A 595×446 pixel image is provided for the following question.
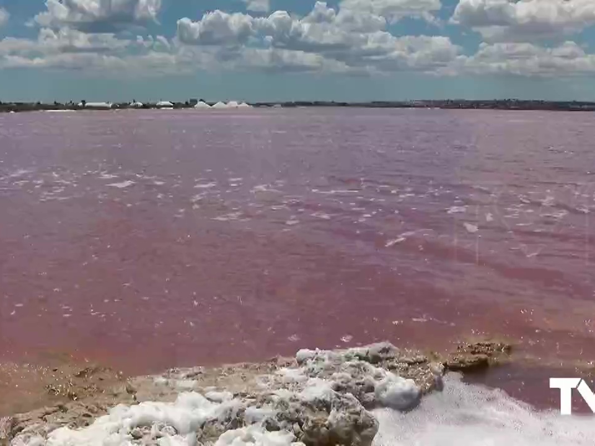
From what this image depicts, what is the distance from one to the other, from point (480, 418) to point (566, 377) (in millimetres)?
1547

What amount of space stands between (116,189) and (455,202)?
982cm

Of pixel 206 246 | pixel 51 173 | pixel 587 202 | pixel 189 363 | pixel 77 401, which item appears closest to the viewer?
pixel 77 401

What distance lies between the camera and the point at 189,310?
8.82 m

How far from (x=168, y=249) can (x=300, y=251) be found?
2.45 m

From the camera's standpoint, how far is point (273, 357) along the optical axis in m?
7.30

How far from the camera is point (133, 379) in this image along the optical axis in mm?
6467

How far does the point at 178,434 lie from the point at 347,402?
4.56 feet

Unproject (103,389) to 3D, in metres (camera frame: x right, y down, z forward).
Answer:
(-1.85, 1.59, 6.19)

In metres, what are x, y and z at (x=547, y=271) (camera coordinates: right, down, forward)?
(4.05, 0.79, 10.64)

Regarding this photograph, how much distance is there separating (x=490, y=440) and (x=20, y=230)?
36.6 ft

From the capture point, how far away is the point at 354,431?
5181mm

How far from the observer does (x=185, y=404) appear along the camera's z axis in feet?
17.9

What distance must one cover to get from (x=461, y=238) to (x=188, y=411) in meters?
8.79

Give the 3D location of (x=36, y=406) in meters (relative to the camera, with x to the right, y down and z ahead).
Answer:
(-2.36, 1.65, 5.84)

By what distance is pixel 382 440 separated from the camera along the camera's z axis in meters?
5.34

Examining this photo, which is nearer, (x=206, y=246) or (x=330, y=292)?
(x=330, y=292)

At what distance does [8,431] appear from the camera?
529 cm

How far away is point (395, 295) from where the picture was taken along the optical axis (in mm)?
9449

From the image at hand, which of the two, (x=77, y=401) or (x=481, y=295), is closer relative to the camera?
(x=77, y=401)

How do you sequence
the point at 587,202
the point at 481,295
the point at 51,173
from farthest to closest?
1. the point at 51,173
2. the point at 587,202
3. the point at 481,295

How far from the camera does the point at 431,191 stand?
19027 millimetres

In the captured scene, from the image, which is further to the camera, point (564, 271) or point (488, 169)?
point (488, 169)
